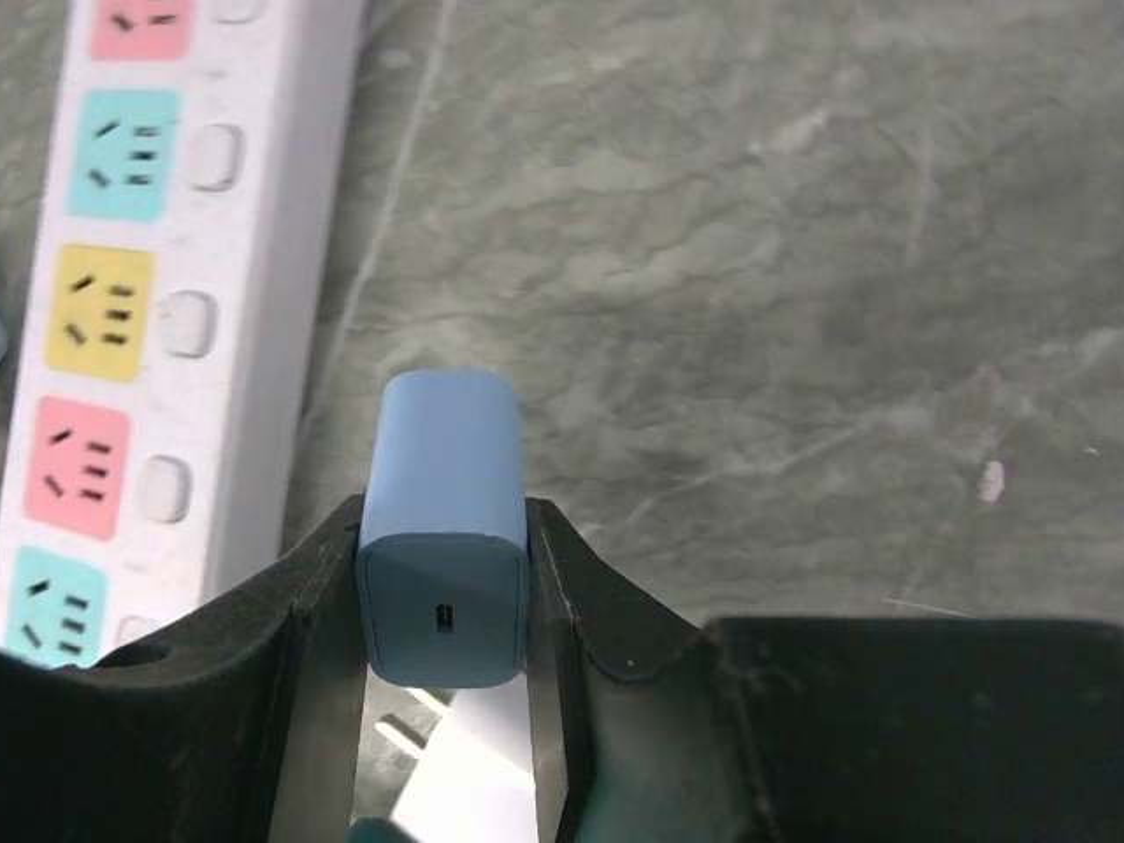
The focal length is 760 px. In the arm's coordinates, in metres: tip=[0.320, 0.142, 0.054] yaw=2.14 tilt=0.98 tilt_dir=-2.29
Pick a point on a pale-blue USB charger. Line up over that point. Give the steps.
Pale-blue USB charger: pixel (441, 545)
Spot straight below the gripper: (528, 502)
Offset right in the image ≈ 0.014 m (measured parallel to the ground, though from here the point appears left of the landing spot)
Offset up in the image ≈ -0.003 m
Image right, in the arm's axes = (cos(yaw), sin(yaw)) = (cos(2.14), sin(2.14)) = (-0.539, 0.842)
Image up, in the arm's axes = (-sin(yaw), cos(yaw)) = (-0.842, -0.539)
Move = offset right × image right + offset up × image up = 0.014 × (-0.539, 0.842) + (-0.003) × (-0.842, -0.539) = (-0.005, 0.013) m
Goal = tip + move = (0.320, 0.142) + (-0.005, 0.013) = (0.315, 0.155) m
Distance to move = √((-0.005)² + 0.013²) = 0.014 m
Lined up already (within 0.02 m)? 0.014 < 0.02, so yes
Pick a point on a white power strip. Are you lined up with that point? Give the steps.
White power strip: pixel (199, 132)
Spot straight below the gripper: (528, 502)
Offset right in the image ≈ -0.074 m
Offset up in the image ≈ 0.091 m
Image right, in the arm's axes = (cos(yaw), sin(yaw)) = (cos(2.14), sin(2.14)) = (-0.539, 0.842)
Image up, in the arm's axes = (-sin(yaw), cos(yaw)) = (-0.842, -0.539)
Move = offset right × image right + offset up × image up = -0.074 × (-0.539, 0.842) + 0.091 × (-0.842, -0.539) = (-0.037, -0.111) m
Goal = tip + move = (0.320, 0.142) + (-0.037, -0.111) = (0.283, 0.031) m
Distance to move = √((-0.037)² + (-0.111)²) = 0.117 m
Lined up (within 0.02 m)? 0.117 ≥ 0.02, so no
